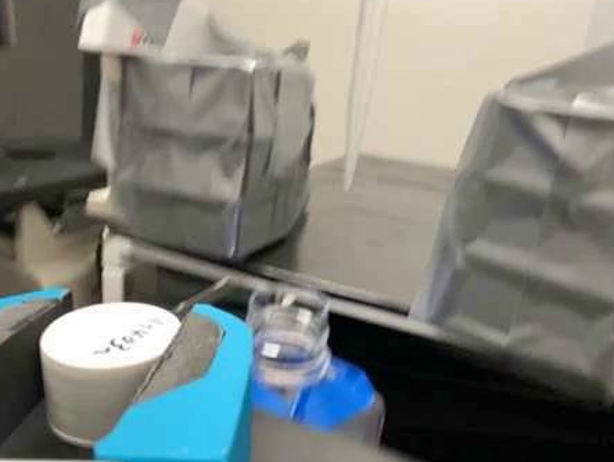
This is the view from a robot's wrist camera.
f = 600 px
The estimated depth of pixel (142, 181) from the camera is 36.4 centimeters.
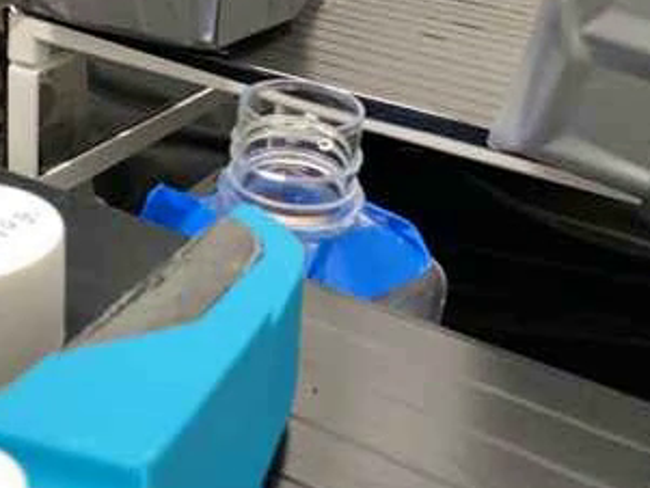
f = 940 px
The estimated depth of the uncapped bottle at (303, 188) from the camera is 25.0 centimeters.
